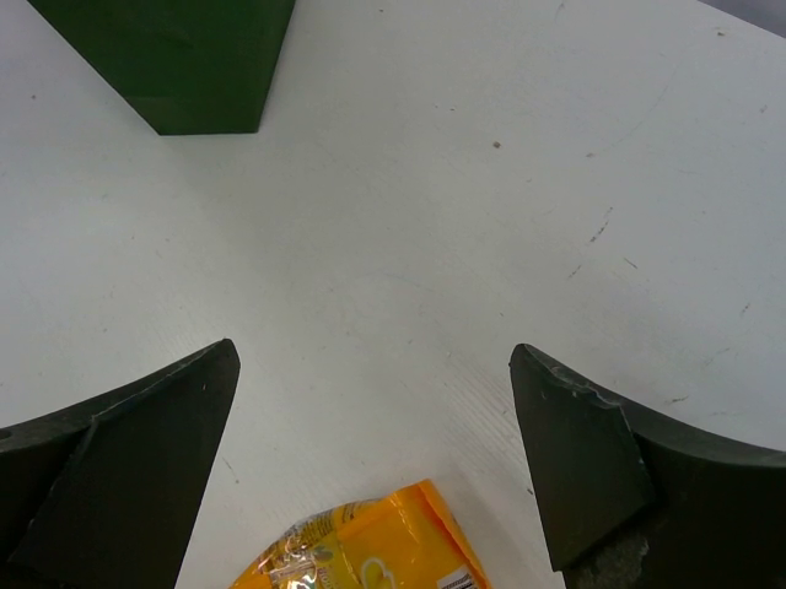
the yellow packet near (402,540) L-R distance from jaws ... 0.011 m right
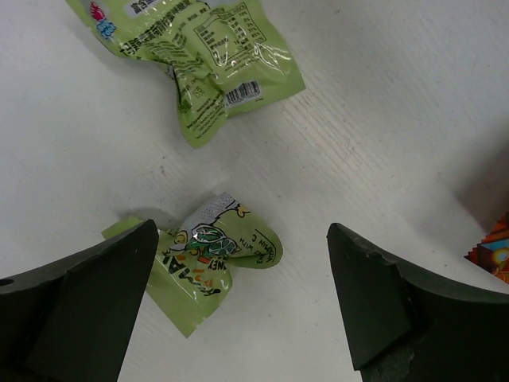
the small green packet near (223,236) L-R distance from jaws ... 0.011 m left
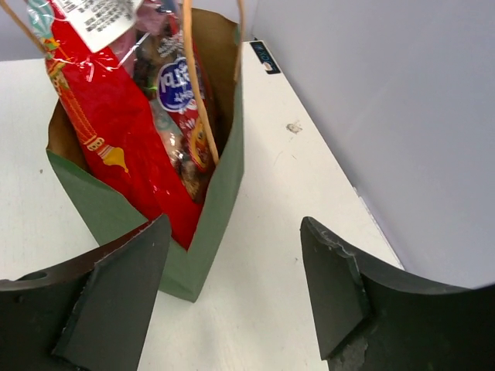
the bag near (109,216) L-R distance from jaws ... 0.095 m left
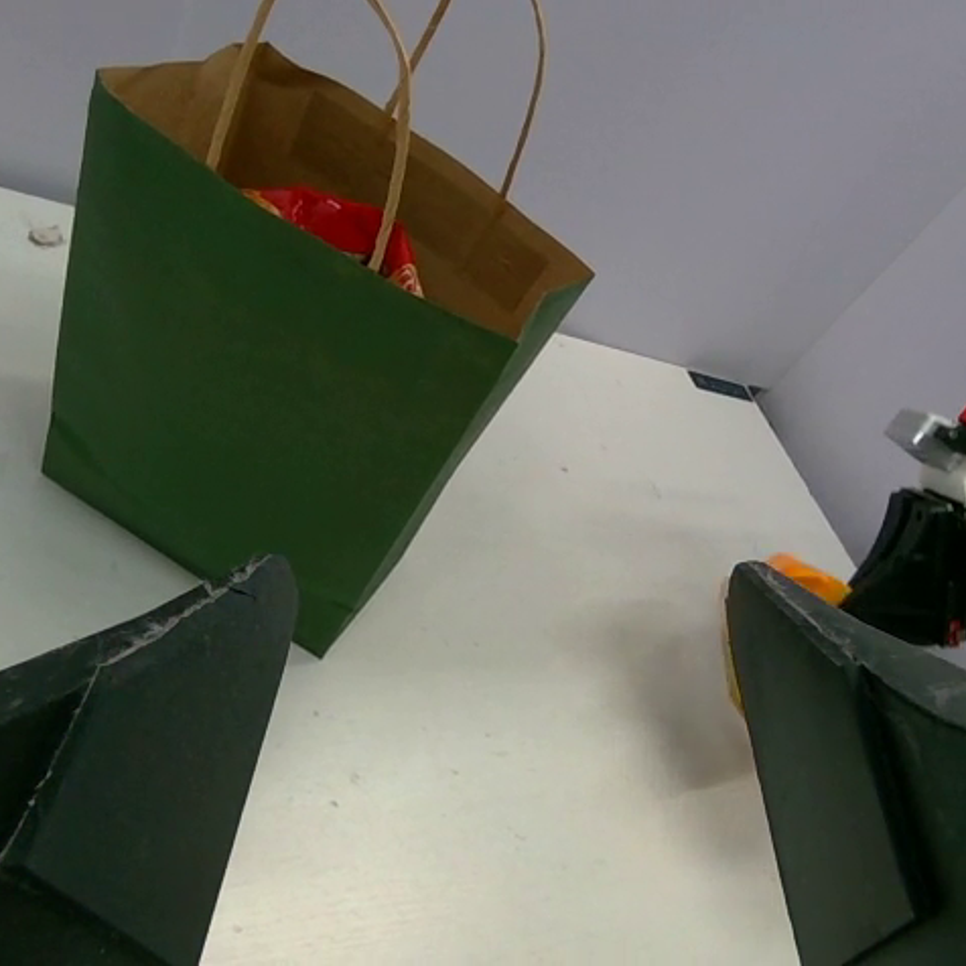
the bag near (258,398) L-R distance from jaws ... 0.130 m left
